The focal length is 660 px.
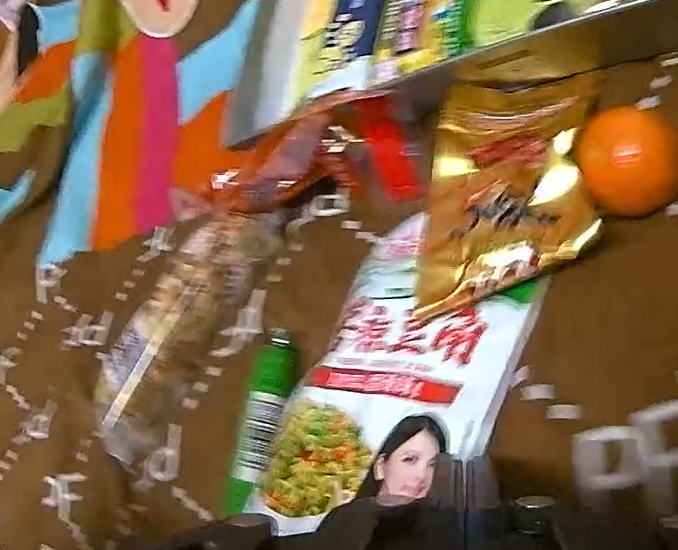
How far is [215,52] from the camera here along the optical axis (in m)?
0.46

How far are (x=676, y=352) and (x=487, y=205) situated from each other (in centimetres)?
8.9

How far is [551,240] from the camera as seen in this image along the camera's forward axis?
0.20m

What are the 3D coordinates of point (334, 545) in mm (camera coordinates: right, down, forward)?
(-2, 36, 85)

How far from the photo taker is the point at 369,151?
28.9 cm

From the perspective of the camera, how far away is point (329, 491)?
0.683ft

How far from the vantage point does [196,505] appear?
10.22 inches

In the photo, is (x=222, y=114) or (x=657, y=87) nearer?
(x=657, y=87)

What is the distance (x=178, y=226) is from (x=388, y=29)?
17.6 centimetres

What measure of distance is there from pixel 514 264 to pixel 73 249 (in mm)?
349

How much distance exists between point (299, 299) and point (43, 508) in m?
0.20

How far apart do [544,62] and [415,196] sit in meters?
0.08

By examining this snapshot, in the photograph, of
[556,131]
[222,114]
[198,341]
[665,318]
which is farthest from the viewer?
[222,114]

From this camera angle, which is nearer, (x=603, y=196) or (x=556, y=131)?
(x=603, y=196)

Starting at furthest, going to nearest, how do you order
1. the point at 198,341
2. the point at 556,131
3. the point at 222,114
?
the point at 222,114 → the point at 198,341 → the point at 556,131

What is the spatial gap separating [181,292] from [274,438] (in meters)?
0.11

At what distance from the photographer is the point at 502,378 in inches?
7.29

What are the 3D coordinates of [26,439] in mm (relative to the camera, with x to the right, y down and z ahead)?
(-204, 100, 385)

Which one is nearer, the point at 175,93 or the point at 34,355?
the point at 34,355

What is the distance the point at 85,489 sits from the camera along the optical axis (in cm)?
32.7

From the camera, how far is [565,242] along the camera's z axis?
192 millimetres

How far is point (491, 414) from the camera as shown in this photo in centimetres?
18.1

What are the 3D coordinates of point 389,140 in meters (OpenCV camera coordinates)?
(0.021, -0.058, 0.284)
